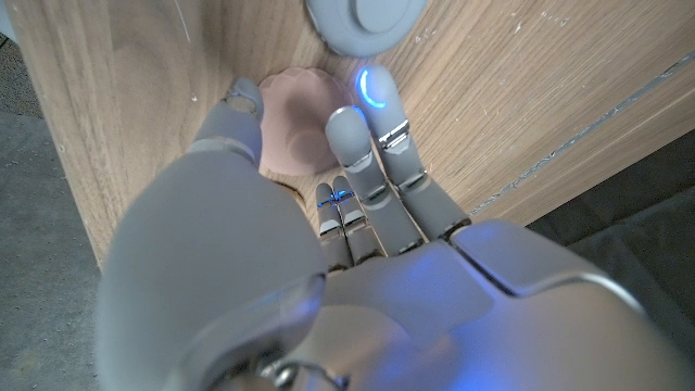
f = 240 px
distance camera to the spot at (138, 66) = 11.8 centimetres
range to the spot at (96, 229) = 19.4 centimetres
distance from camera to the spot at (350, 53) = 12.8 centimetres
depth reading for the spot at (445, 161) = 25.4 centimetres
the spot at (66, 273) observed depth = 75.4 centimetres
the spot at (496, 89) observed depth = 19.4 centimetres
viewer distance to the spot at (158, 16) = 10.6 centimetres
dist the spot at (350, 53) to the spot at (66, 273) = 110.3 centimetres
